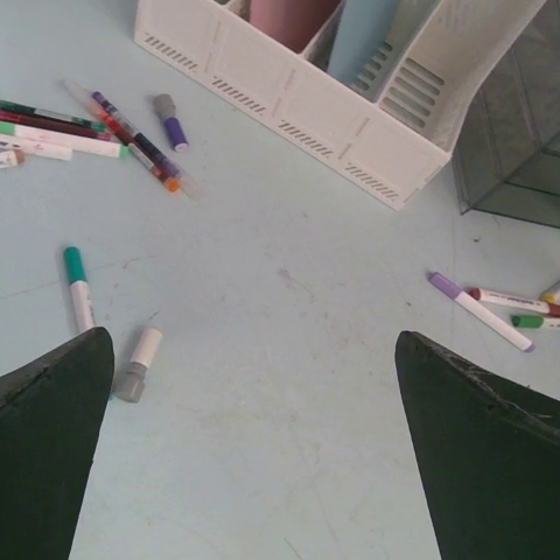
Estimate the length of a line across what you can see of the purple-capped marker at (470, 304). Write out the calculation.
Actual size ≈ 12.2 cm
Opposite edges: (432, 275), (532, 350)
Size in the image = √((532 − 432)² + (350 − 275)²) = 125 px
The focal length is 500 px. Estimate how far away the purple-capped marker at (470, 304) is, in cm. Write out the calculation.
Depth = focal length × actual size ÷ size in the image = 500 × 12.2 ÷ 125 = 48.8 cm
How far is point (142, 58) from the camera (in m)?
0.507
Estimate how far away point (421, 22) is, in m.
0.559
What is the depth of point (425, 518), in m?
0.394
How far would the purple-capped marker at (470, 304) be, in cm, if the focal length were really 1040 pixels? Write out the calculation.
Depth = focal length × actual size ÷ size in the image = 1040 × 12.2 ÷ 125 = 101.5 cm
